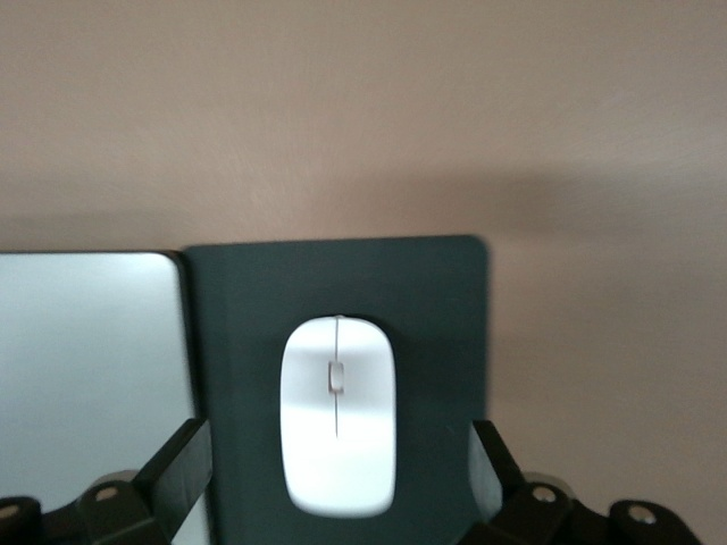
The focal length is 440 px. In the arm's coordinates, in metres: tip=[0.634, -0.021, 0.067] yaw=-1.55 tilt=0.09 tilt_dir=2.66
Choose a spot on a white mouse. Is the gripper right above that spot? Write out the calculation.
White mouse: pixel (336, 374)
Spot straight below the gripper: (350, 387)
Offset right in the picture ≈ -0.007 m
Offset up in the picture ≈ 0.006 m
Picture right, in the arm's axes = (cos(yaw), sin(yaw)) = (cos(-1.55), sin(-1.55)) = (0.021, -1.000)
Picture up, in the arm's axes = (-sin(yaw), cos(yaw)) = (1.000, 0.021)
Move = offset right × picture right + offset up × picture up = -0.007 × (0.021, -1.000) + 0.006 × (1.000, 0.021) = (0.006, 0.007) m
Goal = tip + move = (0.634, -0.021) + (0.006, 0.007) = (0.640, -0.014) m
Length of the move = √(0.006² + 0.007²) = 0.009 m
Lined up (within 0.02 m)? 0.009 < 0.02, so yes
